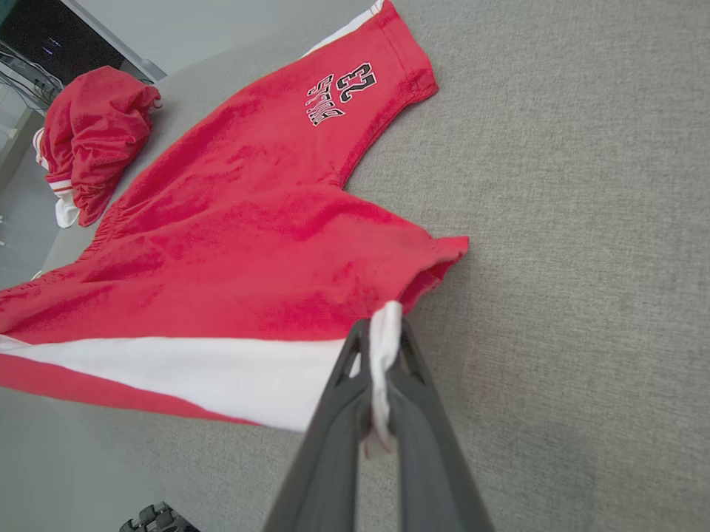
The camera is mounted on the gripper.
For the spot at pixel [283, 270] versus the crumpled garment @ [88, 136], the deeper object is the crumpled garment @ [88, 136].
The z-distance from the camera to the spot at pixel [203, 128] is 13.0 inches.
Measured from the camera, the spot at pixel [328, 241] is 8.9 inches away.
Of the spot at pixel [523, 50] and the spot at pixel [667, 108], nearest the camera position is the spot at pixel [667, 108].
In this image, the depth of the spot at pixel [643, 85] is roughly 7.2 inches.
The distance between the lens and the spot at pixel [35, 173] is 77.4 inches.
